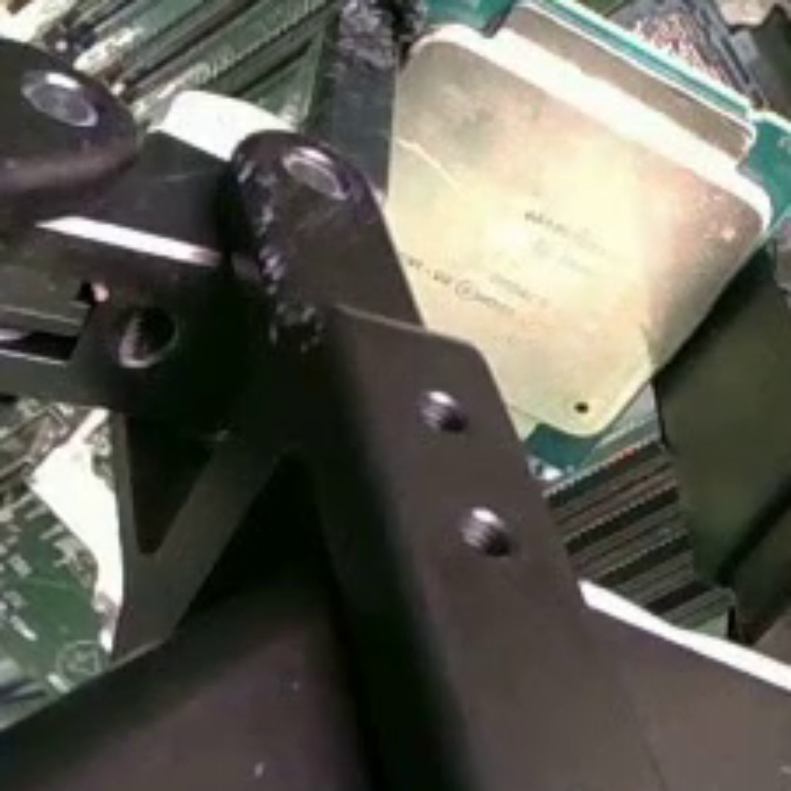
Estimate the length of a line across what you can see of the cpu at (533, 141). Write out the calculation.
True span: about 4.3 cm
Endpoints: (417, 18), (700, 320)
Span in pixels = sqrt((700 - 417)^2 + (320 - 18)^2) = 414 px
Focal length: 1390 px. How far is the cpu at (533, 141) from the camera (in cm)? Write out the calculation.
Depth = focal length * true span / span in pixels = 1390 * 4.3 / 414 = 14.4 cm
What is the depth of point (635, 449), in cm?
24.0
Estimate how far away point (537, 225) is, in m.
0.14
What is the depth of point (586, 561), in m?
0.25
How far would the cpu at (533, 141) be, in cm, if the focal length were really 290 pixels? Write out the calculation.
Depth = focal length * true span / span in pixels = 290 * 4.3 / 414 = 3.0 cm
